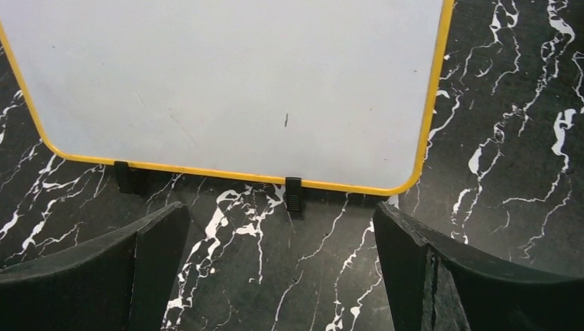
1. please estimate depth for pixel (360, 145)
Depth: 24.7 centimetres.
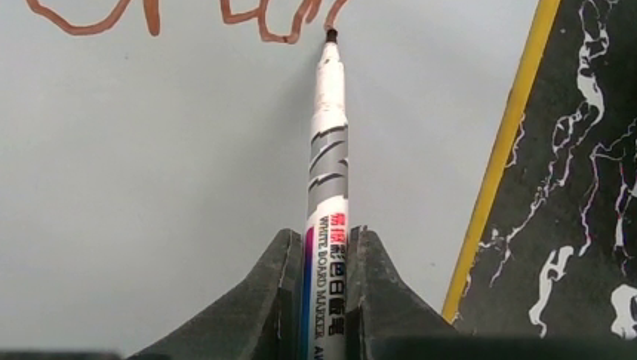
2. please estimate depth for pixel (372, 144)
Depth: 21.3 centimetres.
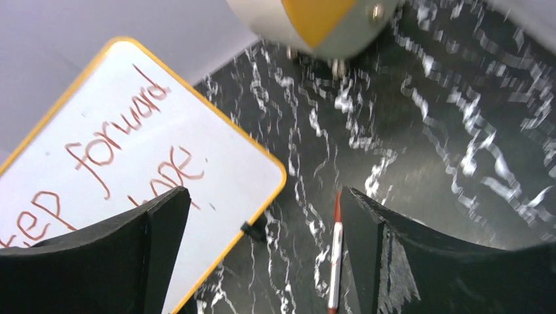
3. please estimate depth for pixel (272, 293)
Depth: 35.5 centimetres.
